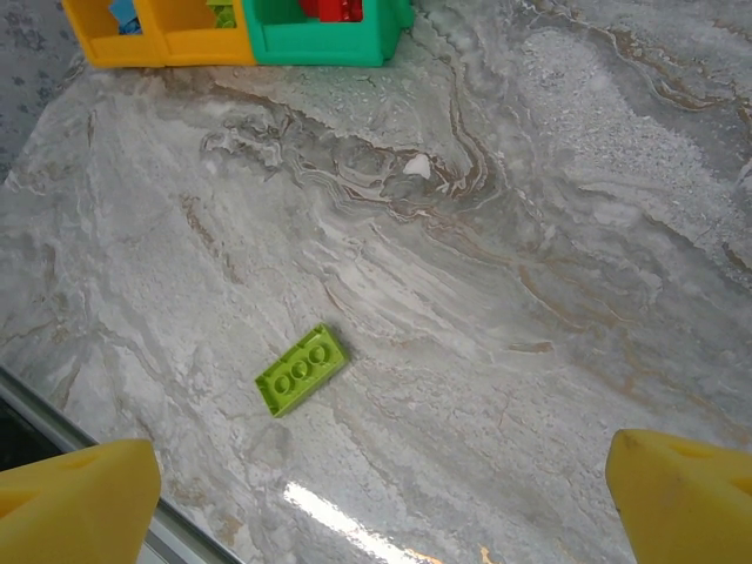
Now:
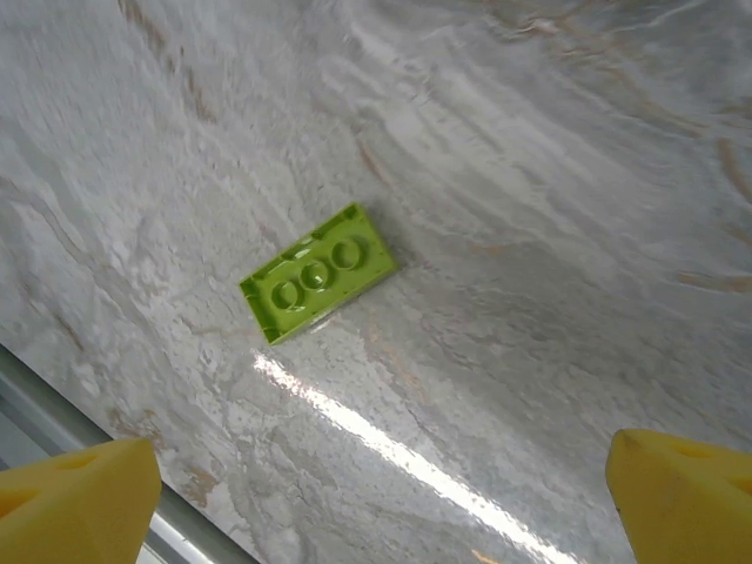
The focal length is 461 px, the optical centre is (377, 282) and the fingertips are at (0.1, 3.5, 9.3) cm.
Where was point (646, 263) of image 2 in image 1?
[491, 341]
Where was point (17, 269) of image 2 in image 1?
[114, 389]
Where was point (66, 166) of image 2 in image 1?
[150, 319]
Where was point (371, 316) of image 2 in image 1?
[337, 393]
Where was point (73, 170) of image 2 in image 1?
[154, 321]
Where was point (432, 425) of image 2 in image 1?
[377, 462]
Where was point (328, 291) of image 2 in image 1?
[307, 378]
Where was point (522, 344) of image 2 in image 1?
[426, 400]
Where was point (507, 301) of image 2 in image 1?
[415, 374]
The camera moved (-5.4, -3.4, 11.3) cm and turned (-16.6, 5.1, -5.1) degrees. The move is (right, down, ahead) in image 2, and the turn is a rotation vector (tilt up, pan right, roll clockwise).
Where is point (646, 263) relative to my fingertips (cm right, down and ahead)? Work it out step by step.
Same point in image 1: (491, 341)
Lens distortion: small
With the camera's turn undone = (491, 341) rotated by (16.6, -5.1, 5.1) degrees = (449, 215)
Disparity in x = 449 - 646 = -197 px
Pixels from centre = 449 - 377 = 72 px
Depth = (focal length * move right - pixels from centre * move ahead) / disparity = (461 * (-5.4) - 72 * 11.3) / (-197) = (-2489.4 - 813.6) / (-197) = -3303 / (-197) = 16.8 cm
Right of the camera = (x - centre x) * depth / focal length = (646 - 377) * 16.8 / 461 = 9.8 cm
Down from the camera = (y - centre y) * depth / focal length = (263 - 282) * 16.8 / 461 = -0.7 cm
From the fingertips = (right, down, depth) - fingertips = (9.8, -0.7, 16.8) - (0.1, 3.5, 9.3) = (9.7, -4.2, 7.5) cm
If I closed now, would that point be between the fingertips? no
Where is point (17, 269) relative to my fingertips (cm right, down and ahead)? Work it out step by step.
Same point in image 1: (114, 389)
Lens distortion: small
With the camera's turn undone = (114, 389) rotated by (16.6, -5.1, 5.1) degrees = (59, 229)
Disparity in x = 59 - 17 = 42 px
Pixels from centre = 59 - 377 = -318 px
Depth = (focal length * move right - pixels from centre * move ahead) / disparity = (461 * (-5.4) - (-318) * 11.3) / 42 = (-2489.4 - (-3593.4)) / 42 = 1104 / 42 = 26.3 cm
Right of the camera: about -20.9 cm
Down from the camera: about -0.7 cm
From the fingertips = (right, down, depth) - fingertips = (-20.9, -0.7, 26.3) - (0.1, 3.5, 9.3) = (-21.0, -4.2, 17.0) cm
If I closed now, would that point be between the fingertips? no
